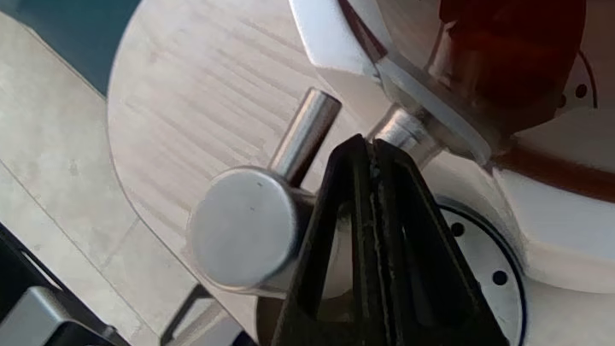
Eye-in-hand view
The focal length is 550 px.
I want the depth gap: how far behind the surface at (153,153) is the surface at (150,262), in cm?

Roughly 90.9 cm.

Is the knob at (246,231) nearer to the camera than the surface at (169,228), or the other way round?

The knob at (246,231).

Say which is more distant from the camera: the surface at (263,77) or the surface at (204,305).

The surface at (204,305).

